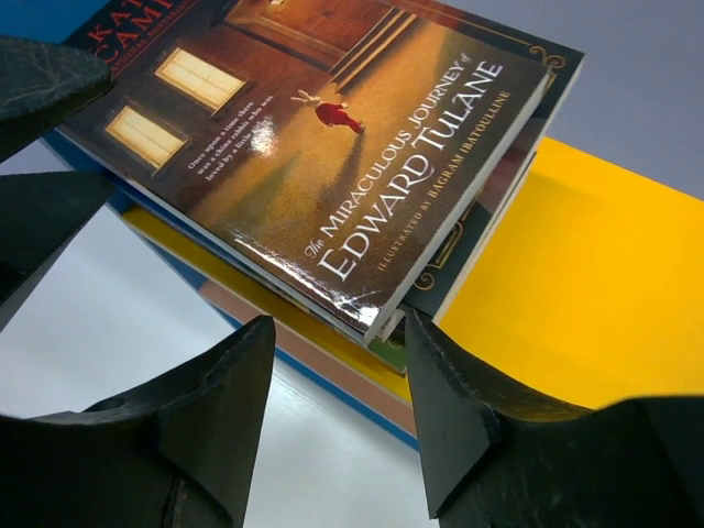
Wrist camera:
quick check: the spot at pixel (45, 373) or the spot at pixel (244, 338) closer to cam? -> the spot at pixel (244, 338)
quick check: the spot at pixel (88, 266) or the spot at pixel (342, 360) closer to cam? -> the spot at pixel (342, 360)
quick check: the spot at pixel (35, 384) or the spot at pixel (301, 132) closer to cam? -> the spot at pixel (301, 132)
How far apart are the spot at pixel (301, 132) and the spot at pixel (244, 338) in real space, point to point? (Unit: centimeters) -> around 8.9 cm
